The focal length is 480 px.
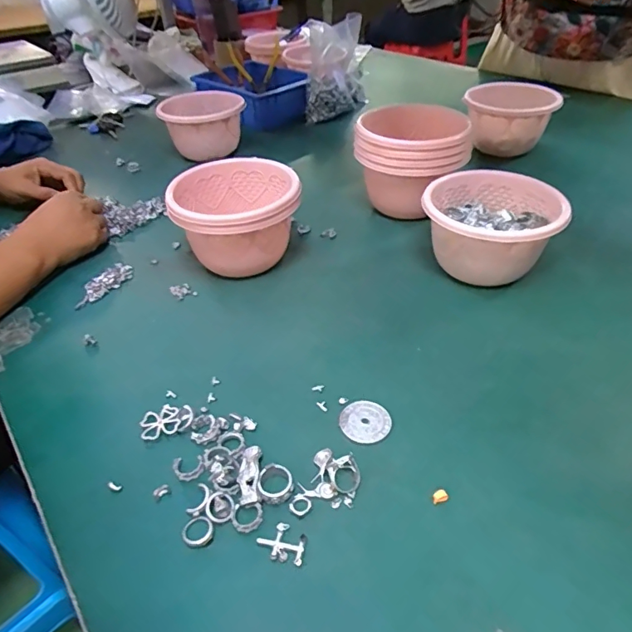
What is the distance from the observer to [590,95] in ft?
3.293

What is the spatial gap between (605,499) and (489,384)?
0.390 feet

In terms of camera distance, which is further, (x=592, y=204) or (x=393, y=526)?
(x=592, y=204)

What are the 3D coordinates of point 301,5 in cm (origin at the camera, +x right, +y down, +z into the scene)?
(-7.4, -164.2, 248.9)

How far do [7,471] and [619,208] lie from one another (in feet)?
3.052

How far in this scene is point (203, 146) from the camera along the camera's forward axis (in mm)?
815

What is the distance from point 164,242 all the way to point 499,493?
1.638ft

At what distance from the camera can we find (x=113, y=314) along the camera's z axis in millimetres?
526

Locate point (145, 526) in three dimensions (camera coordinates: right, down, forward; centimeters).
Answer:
(-12.3, 15.1, 34.8)

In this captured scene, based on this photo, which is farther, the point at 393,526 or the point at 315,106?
the point at 315,106

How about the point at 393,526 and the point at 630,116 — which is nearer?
the point at 393,526

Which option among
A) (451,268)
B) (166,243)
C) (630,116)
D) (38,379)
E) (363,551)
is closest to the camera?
(363,551)

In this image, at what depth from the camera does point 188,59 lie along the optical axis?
3.944 feet

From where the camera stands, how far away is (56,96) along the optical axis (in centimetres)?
107.0

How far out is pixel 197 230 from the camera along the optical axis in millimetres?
513

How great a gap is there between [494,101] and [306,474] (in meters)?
0.721

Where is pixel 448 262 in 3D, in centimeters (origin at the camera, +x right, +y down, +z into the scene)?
(14.6, -6.0, 53.0)

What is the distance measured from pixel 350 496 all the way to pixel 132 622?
0.162 meters

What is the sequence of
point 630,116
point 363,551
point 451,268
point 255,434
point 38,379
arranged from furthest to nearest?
1. point 630,116
2. point 451,268
3. point 38,379
4. point 255,434
5. point 363,551

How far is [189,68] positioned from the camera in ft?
3.923

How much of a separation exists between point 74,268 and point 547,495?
1.854 ft

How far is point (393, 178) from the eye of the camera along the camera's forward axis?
2.030 ft

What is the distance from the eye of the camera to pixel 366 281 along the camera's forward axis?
56.7 cm
